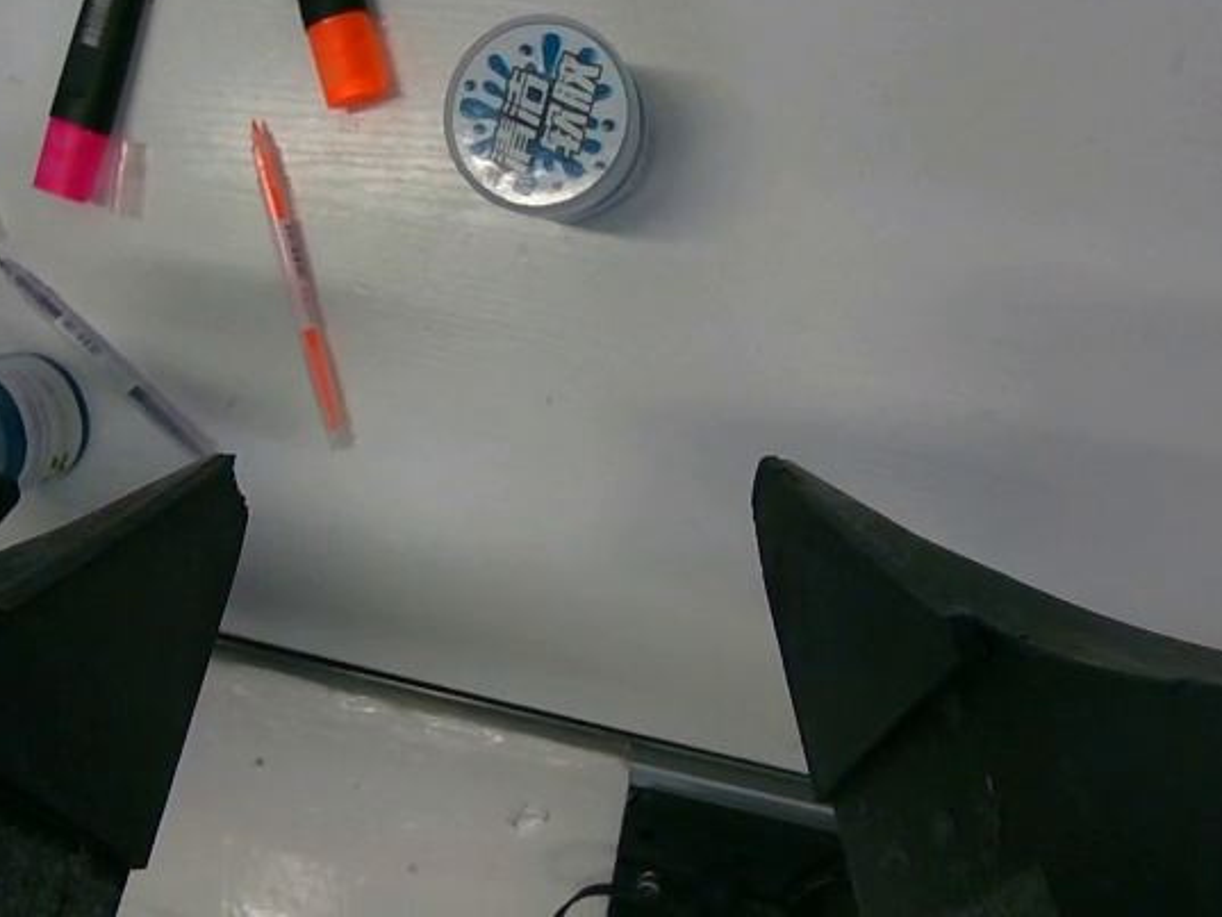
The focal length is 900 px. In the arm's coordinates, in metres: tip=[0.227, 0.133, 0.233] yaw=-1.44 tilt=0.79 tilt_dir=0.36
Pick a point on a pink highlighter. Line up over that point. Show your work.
Pink highlighter: pixel (108, 28)
Going straight down, the gripper lands at: (642, 358)
Offset right in the picture ≈ -0.225 m
Offset up in the picture ≈ 0.139 m
Picture right, in the arm's axes = (cos(yaw), sin(yaw)) = (cos(-1.44), sin(-1.44)) = (0.130, -0.991)
Picture up, in the arm's axes = (-sin(yaw), cos(yaw)) = (0.991, 0.130)
Move = offset right × picture right + offset up × picture up = -0.225 × (0.130, -0.991) + 0.139 × (0.991, 0.130) = (0.108, 0.241) m
New position = tip + move = (0.227, 0.133) + (0.108, 0.241) = (0.335, 0.374) m
Length of the move = √(0.108² + 0.241²) = 0.264 m
Lined up before the move (within 0.02 m)? 0.264 ≥ 0.02, so no
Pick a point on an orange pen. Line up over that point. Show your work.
Orange pen: pixel (269, 176)
Going straight down, the gripper lands at: (642, 358)
Offset right in the picture ≈ -0.158 m
Offset up in the picture ≈ 0.075 m
Picture right, in the arm's axes = (cos(yaw), sin(yaw)) = (cos(-1.44), sin(-1.44)) = (0.130, -0.991)
Picture up, in the arm's axes = (-sin(yaw), cos(yaw)) = (0.991, 0.130)
Move = offset right × picture right + offset up × picture up = -0.158 × (0.130, -0.991) + 0.075 × (0.991, 0.130) = (0.054, 0.166) m
New position = tip + move = (0.227, 0.133) + (0.054, 0.166) = (0.281, 0.299) m
Length of the move = √(0.054² + 0.166²) = 0.175 m
Lined up before the move (within 0.02 m)? 0.175 ≥ 0.02, so no
